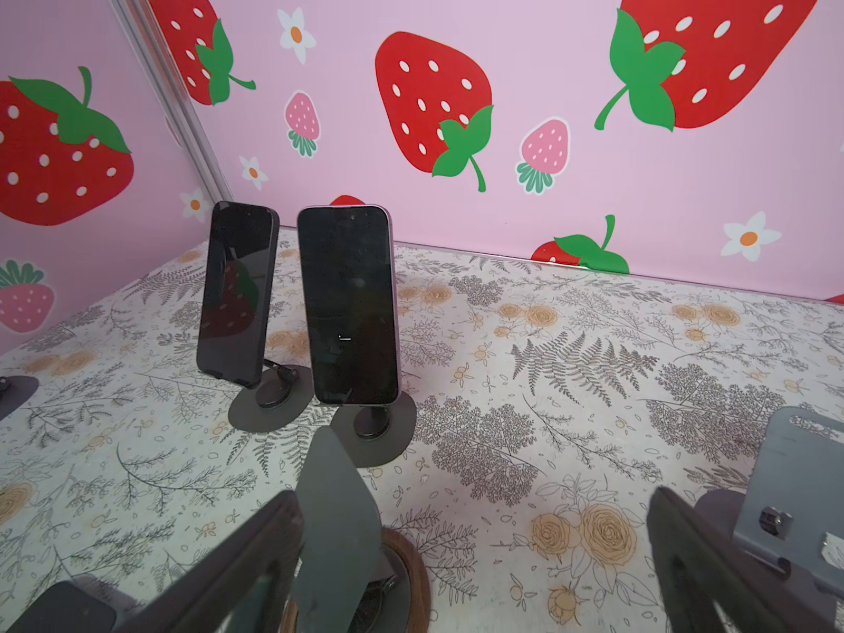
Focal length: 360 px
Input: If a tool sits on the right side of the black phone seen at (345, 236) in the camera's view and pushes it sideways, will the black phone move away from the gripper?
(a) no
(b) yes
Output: (b) yes
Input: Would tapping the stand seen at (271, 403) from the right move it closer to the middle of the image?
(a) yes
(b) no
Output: (b) no
